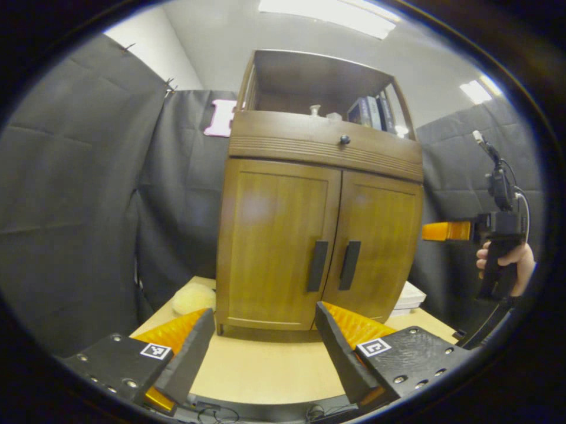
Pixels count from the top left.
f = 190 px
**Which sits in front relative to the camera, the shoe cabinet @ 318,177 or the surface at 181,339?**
Closer: the surface at 181,339

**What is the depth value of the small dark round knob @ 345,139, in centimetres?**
Depth: 32.5 centimetres.

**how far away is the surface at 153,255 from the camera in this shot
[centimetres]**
Approximately 58.8 centimetres.

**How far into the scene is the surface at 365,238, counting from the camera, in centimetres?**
Roughly 34.6 centimetres from the viewpoint.

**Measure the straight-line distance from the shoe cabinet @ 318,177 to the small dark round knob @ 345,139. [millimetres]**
approx 103 millimetres

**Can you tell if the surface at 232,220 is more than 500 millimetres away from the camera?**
No.

